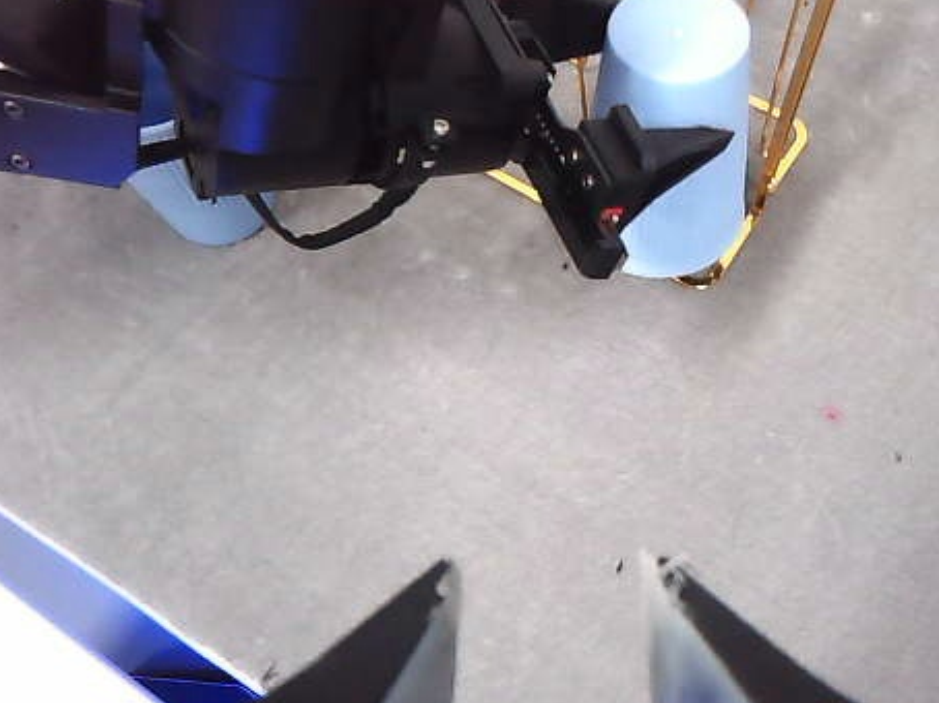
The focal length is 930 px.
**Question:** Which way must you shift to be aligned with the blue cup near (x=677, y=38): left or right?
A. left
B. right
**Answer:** B

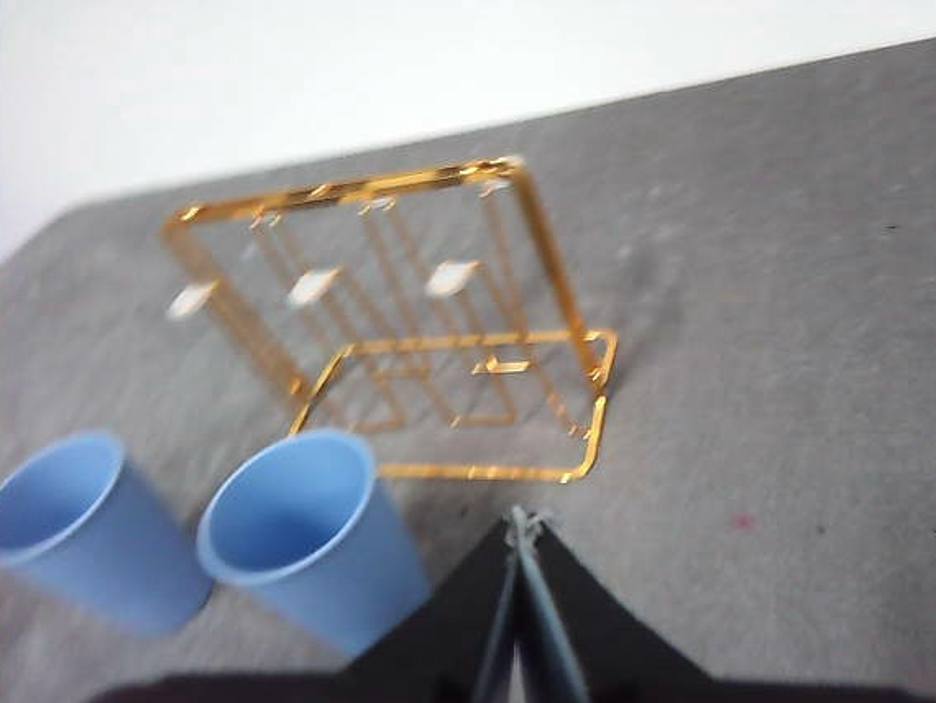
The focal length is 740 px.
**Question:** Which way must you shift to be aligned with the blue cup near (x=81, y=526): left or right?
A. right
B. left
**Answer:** B

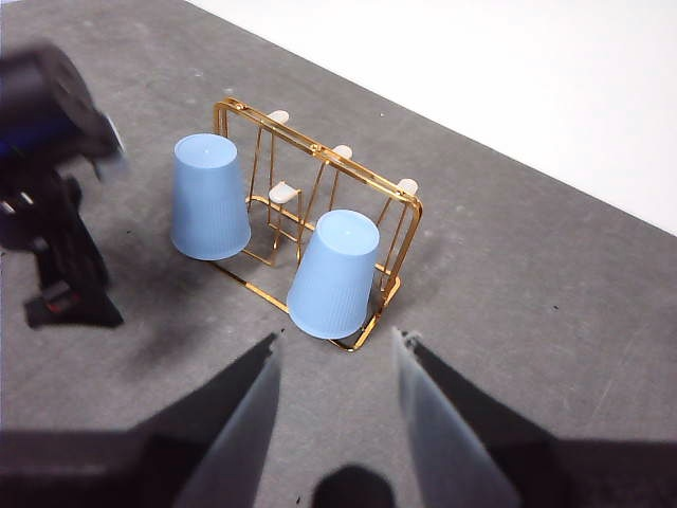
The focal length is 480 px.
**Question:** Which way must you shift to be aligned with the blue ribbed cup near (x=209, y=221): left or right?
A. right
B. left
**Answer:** B

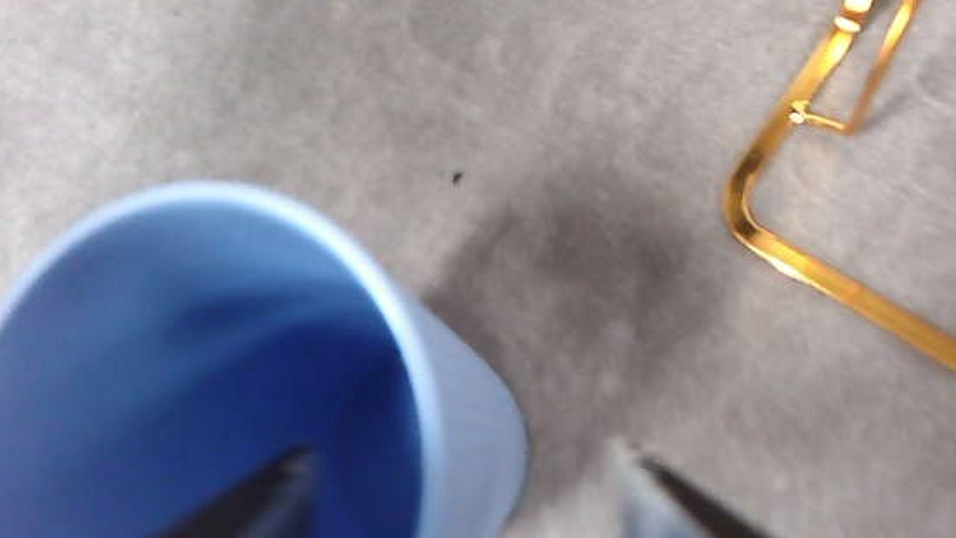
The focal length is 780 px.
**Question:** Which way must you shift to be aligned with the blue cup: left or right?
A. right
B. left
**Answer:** B

